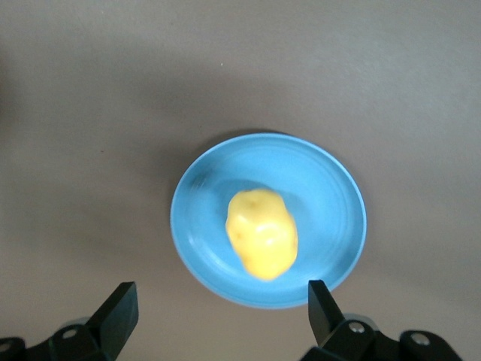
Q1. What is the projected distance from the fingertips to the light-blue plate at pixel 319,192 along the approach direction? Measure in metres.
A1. 0.130 m

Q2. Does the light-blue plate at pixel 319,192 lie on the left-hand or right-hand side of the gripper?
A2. right

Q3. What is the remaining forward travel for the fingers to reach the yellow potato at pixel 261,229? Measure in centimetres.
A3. 8.9 cm

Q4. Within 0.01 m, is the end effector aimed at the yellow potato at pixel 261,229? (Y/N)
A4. N

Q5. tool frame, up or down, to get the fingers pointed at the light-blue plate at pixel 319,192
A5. up

